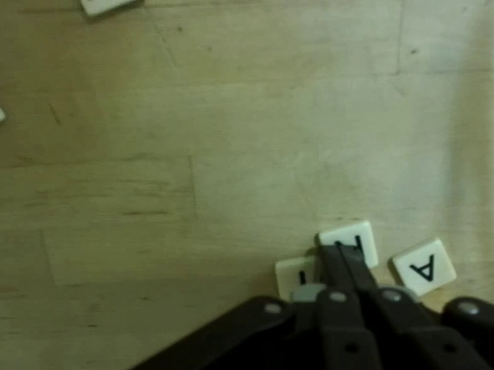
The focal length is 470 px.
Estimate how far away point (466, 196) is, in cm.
16.8
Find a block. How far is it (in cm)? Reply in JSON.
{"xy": [427, 265], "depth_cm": 17.6}
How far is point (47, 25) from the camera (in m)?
0.142
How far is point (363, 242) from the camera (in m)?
0.173
